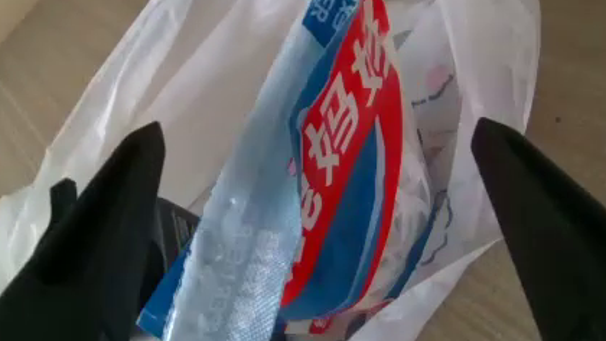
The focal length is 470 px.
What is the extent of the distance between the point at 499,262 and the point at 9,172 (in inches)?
15.35

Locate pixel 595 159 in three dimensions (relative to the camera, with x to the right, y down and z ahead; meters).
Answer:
(0.147, -0.006, 0.245)

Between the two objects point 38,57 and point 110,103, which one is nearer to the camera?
point 110,103

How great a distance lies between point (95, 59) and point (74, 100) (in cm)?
4.4

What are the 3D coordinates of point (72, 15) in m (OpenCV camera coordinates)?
(-0.238, -0.161, 0.472)

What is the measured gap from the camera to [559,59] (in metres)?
0.275

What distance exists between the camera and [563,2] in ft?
0.955

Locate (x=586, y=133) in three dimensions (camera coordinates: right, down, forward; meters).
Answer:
(0.147, -0.019, 0.252)

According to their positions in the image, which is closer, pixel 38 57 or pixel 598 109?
pixel 598 109

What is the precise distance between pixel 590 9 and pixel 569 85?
5.5 centimetres

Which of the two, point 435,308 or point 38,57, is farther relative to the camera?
point 38,57

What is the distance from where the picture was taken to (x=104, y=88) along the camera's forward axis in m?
0.273

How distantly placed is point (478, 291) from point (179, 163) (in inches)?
7.41

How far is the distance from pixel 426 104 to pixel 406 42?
4.3 centimetres

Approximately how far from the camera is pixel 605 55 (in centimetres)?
26.8

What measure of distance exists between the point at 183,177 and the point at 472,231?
0.175 meters

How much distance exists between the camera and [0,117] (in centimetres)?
43.9

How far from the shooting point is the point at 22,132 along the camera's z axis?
0.417m

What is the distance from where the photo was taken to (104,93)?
273 millimetres

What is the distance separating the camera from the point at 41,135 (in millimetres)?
406

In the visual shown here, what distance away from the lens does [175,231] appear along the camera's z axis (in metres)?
0.199
